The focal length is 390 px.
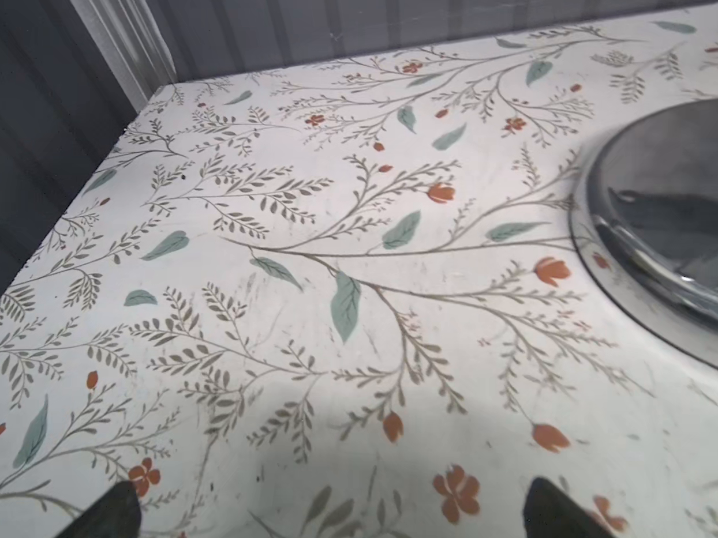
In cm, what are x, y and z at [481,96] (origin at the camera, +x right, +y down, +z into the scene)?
(8.6, -11.5, 28.8)

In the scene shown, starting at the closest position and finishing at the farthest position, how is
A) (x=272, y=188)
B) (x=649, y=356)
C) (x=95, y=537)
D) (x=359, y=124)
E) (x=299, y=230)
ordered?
(x=95, y=537), (x=649, y=356), (x=299, y=230), (x=272, y=188), (x=359, y=124)

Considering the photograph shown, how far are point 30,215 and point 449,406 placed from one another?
0.35m

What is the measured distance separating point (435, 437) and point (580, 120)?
8.23 inches

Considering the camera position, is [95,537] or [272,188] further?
[272,188]

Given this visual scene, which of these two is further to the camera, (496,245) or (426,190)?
(426,190)

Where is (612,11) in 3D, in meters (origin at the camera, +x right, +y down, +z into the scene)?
(0.219, -0.210, 0.363)

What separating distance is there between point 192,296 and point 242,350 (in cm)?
5.1

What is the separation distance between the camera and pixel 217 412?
17.0 cm

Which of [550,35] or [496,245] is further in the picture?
[550,35]

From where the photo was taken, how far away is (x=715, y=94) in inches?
9.81

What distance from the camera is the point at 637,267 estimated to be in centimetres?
16.5

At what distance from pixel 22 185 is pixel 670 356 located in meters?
0.43

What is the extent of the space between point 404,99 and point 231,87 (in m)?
0.17

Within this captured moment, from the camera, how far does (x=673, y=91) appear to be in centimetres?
25.7

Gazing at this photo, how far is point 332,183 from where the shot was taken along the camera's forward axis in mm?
256

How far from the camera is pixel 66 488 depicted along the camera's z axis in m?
0.16

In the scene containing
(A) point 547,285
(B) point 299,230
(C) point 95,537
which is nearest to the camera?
(C) point 95,537

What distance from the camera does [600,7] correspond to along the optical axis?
36.2 cm

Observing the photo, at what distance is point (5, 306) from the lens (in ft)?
0.77

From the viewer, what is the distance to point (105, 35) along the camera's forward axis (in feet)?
1.22

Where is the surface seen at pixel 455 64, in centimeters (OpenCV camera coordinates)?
(7.5, -15.1, 32.0)

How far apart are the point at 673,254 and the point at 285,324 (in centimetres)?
16.5
